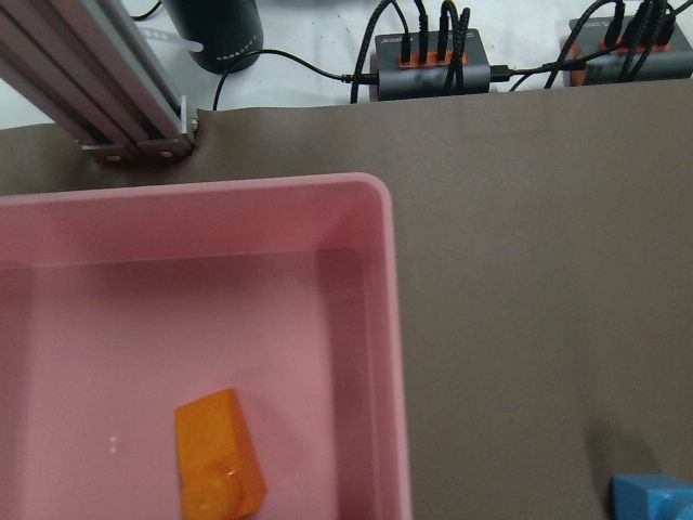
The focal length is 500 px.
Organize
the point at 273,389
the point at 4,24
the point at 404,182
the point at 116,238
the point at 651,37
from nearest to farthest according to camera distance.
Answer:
the point at 4,24
the point at 116,238
the point at 273,389
the point at 404,182
the point at 651,37

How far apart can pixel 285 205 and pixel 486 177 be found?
151 millimetres

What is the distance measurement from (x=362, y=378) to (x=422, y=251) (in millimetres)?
88

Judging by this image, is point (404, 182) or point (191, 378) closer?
point (191, 378)

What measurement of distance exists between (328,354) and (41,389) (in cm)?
17.5

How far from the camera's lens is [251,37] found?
440 millimetres

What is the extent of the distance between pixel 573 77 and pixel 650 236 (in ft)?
0.643

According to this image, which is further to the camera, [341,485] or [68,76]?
[341,485]

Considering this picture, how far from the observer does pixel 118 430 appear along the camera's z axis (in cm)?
29.7

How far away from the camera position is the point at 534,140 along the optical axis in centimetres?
33.3

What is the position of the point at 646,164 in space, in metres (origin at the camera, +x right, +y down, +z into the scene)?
(0.197, -0.062, 0.328)

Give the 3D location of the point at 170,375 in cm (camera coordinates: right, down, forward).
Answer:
(-10.7, 7.1, 30.3)

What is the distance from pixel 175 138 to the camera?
1.015ft

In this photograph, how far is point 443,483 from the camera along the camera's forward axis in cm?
28.9

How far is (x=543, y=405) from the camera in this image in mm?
298

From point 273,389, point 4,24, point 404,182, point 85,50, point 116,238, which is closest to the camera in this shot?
point 4,24

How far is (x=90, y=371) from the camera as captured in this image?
11.97 inches

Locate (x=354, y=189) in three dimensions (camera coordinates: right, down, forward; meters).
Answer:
(0.003, -0.032, 0.228)

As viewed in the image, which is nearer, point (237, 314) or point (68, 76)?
point (68, 76)

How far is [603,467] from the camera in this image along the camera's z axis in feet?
0.953

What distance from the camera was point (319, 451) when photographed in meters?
0.294

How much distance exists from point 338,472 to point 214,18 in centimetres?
34.8

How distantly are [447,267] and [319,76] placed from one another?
243 mm
